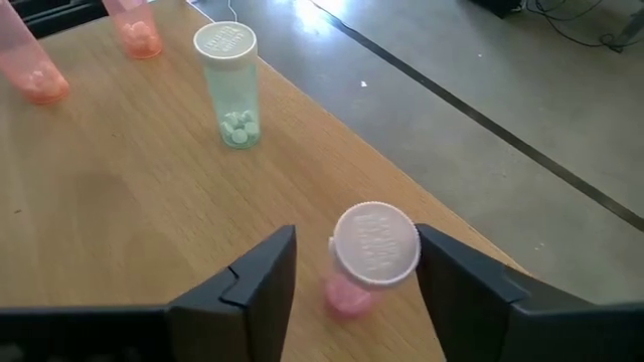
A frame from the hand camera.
[request] Which would be the incorrect pick if the instruction was 'take the one on the right in this view', the green bottle seen at (229, 84) or the pink medicine bottle seen at (371, 260)?
[reply] the green bottle
[request] If the gripper's shell got scuffed by the green bottle seen at (229, 84), which side, left or right in the camera's view, would the scuff least likely be on?
[reply] right
[request] If the camera fired its flash, would the green bottle seen at (229, 84) catch less of that light than the pink medicine bottle seen at (371, 260)?
[reply] yes
[request] If you ran a tape measure from the lens to each object, which of the pink medicine bottle seen at (371, 260) or the green bottle seen at (229, 84) would give the smaller reading?
[reply] the pink medicine bottle
